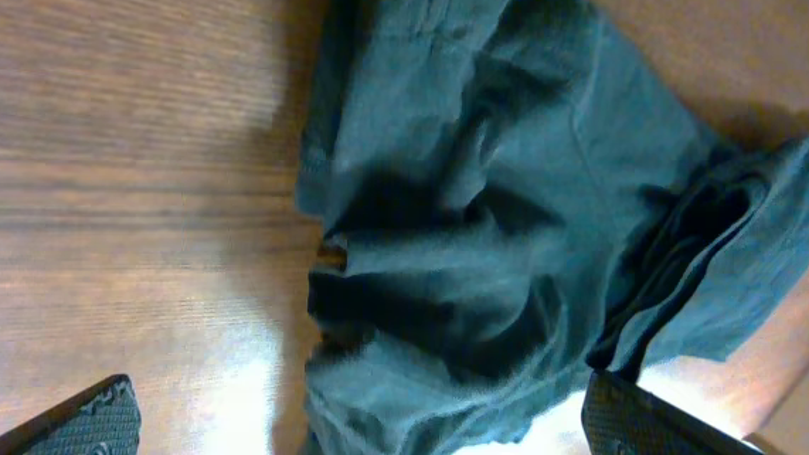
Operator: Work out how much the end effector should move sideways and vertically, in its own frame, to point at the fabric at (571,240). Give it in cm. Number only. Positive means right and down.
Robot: (10.7, 3.4)
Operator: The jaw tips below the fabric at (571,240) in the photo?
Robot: yes
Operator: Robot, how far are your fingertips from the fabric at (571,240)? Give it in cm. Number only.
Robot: 17.9
